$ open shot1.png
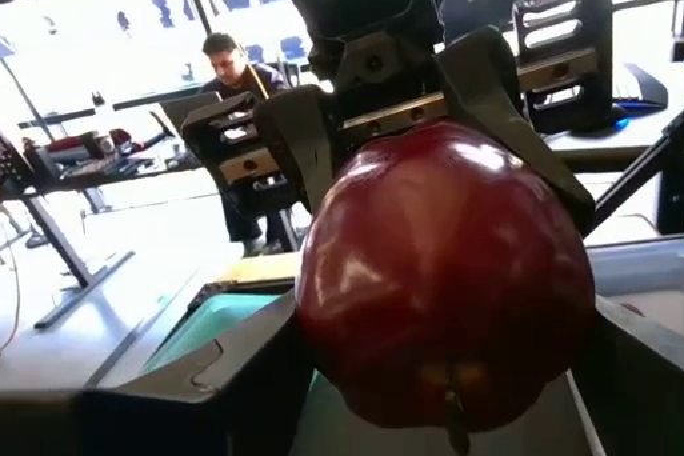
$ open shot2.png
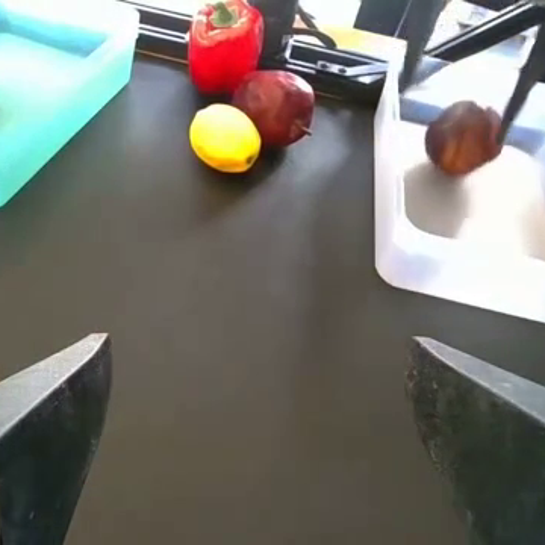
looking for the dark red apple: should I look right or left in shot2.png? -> right
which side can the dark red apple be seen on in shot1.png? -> right
